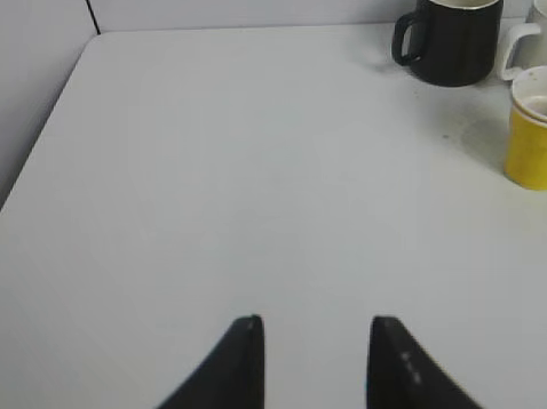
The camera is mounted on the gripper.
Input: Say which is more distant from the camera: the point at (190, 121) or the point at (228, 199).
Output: the point at (190, 121)
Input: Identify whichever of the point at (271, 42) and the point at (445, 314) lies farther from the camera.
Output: the point at (271, 42)
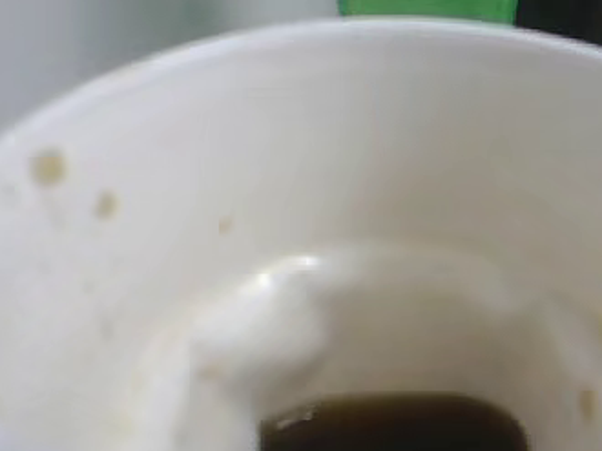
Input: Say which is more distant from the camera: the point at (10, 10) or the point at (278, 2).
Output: the point at (278, 2)
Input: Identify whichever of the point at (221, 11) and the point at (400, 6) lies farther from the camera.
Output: the point at (221, 11)
